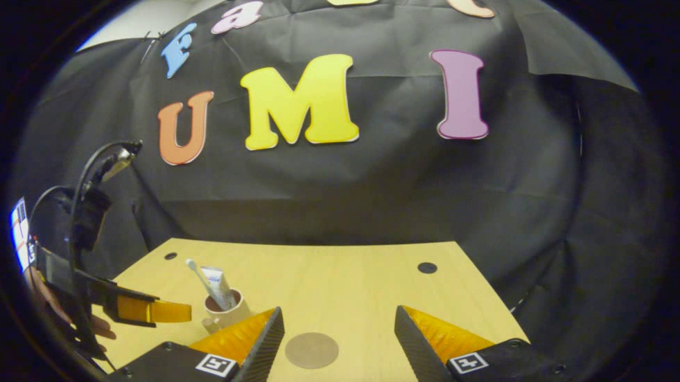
more distant: the point at column 154, row 195 or the point at column 275, row 73:
point at column 154, row 195
distance from camera to the point at column 241, row 309 (centimetres):
32.8
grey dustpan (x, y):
not in frame
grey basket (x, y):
can't see any grey basket
cup (x, y):
column 226, row 313
